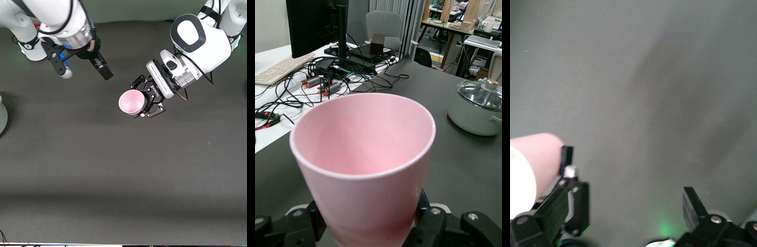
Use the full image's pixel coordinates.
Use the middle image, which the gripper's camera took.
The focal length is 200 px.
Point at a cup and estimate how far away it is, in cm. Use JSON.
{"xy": [364, 159], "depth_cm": 15.0}
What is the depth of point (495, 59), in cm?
146.4
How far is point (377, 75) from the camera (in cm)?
111.1
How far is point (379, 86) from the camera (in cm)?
101.3
